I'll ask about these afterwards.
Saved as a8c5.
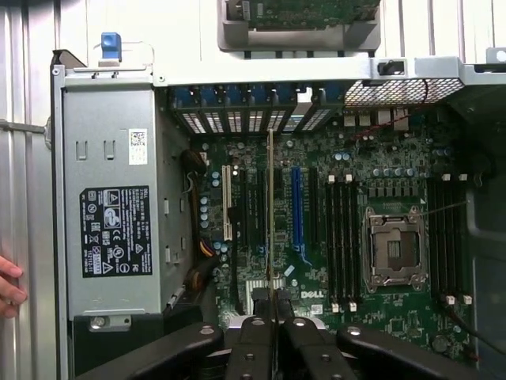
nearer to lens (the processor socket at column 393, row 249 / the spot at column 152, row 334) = the spot at column 152, row 334
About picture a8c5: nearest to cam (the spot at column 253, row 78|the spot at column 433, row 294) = the spot at column 253, row 78
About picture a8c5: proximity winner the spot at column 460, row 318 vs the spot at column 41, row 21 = the spot at column 460, row 318
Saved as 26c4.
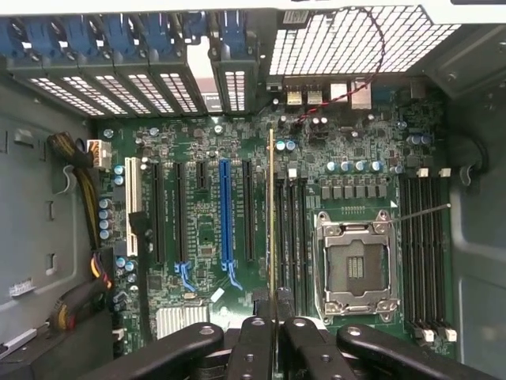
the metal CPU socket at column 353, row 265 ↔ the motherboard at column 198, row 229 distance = 14.4 centimetres
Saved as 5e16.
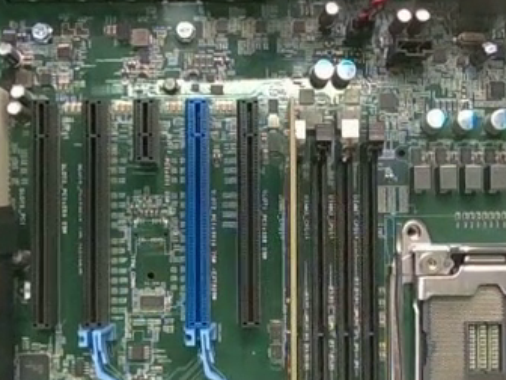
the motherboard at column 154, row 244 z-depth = 23.9 centimetres
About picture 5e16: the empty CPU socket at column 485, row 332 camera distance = 23.7 centimetres
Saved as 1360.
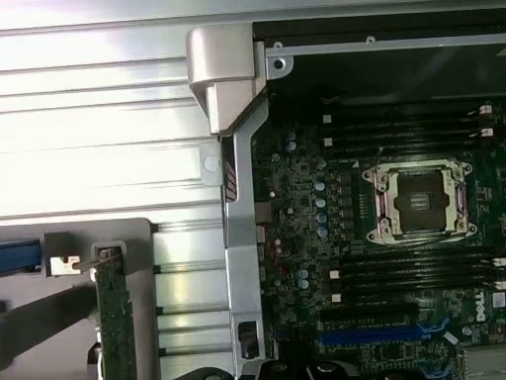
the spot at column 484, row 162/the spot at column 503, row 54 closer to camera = the spot at column 503, row 54
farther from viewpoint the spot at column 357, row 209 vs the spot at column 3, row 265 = the spot at column 357, row 209
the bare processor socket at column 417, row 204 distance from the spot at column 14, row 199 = 38.1 centimetres
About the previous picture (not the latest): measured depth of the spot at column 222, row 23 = 24.6 centimetres
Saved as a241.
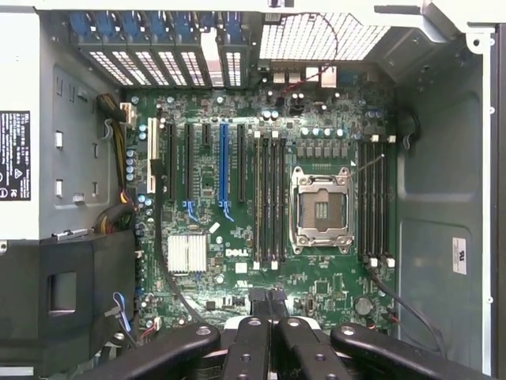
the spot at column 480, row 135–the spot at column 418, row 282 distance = 16.8 centimetres
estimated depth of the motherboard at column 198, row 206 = 36.7 centimetres
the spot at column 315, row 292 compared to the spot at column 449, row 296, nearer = the spot at column 449, row 296
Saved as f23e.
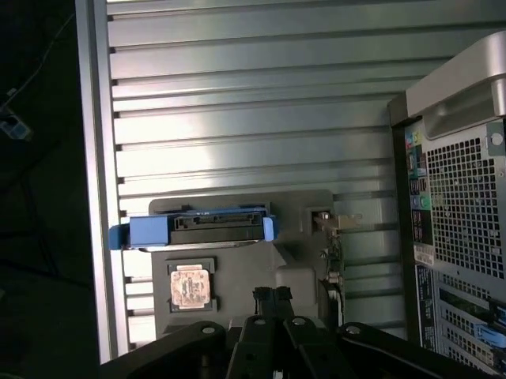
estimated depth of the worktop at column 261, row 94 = 37.5 centimetres
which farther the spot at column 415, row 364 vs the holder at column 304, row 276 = the holder at column 304, row 276
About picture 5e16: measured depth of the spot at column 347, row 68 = 23.7 centimetres
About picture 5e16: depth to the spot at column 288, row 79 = 24.5 centimetres
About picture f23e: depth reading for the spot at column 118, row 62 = 37.3 centimetres
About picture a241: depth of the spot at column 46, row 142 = 22.8 centimetres
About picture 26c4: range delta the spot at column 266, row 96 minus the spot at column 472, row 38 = 8.8 centimetres
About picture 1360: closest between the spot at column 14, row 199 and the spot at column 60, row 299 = the spot at column 60, row 299
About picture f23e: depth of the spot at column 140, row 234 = 21.3 centimetres
